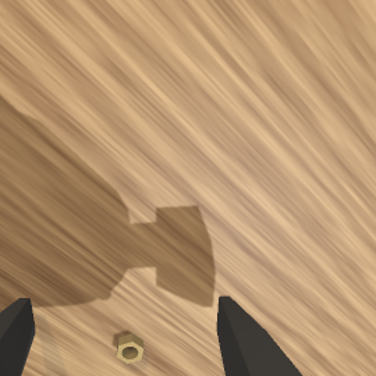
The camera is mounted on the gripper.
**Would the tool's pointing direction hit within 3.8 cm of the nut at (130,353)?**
yes

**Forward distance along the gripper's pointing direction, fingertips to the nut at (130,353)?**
approx. 6 mm

